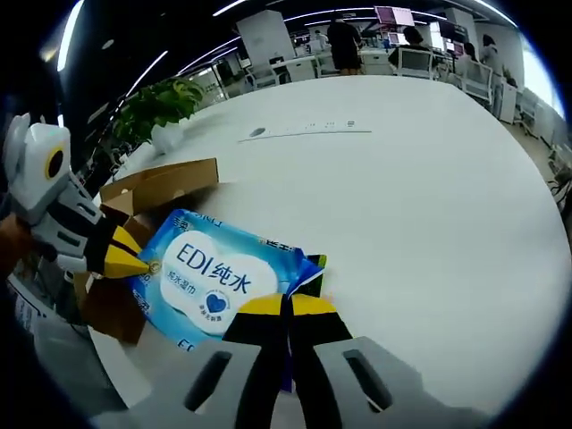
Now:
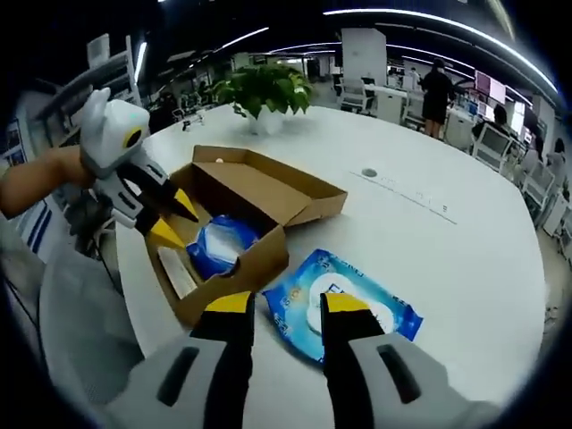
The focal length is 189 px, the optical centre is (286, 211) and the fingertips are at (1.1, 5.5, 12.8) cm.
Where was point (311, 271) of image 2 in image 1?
[169, 237]
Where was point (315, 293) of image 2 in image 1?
[168, 260]
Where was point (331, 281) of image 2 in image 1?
[185, 241]
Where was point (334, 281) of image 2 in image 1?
[189, 240]
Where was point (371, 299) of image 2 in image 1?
[235, 252]
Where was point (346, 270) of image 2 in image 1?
[204, 224]
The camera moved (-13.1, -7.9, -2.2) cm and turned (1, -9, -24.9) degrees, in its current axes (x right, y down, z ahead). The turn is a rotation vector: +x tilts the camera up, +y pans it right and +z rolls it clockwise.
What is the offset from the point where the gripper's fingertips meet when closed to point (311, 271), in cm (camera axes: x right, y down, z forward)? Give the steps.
Match in image 1: (169, 237)
Lens distortion: too large to triangulate
Depth by eye ≈ 22.3 cm
Right of the camera ≈ 3.1 cm
Down from the camera ≈ 7.4 cm
Offset = (right, down, depth) - fingertips = (3.1, 7.4, 22.3) - (1.1, 5.5, 12.8) = (2.0, 1.9, 9.5) cm
Would closing now pinch that exact spot? no
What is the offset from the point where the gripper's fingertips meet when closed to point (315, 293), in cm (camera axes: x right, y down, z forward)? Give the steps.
Match in image 1: (168, 260)
Lens distortion: too large to triangulate
Depth by eye ≈ 19.9 cm
Right of the camera ≈ 3.3 cm
Down from the camera ≈ 9.4 cm
Offset = (right, down, depth) - fingertips = (3.3, 9.4, 19.9) - (1.1, 5.5, 12.8) = (2.2, 3.9, 7.1) cm
Would closing now pinch that exact spot? no
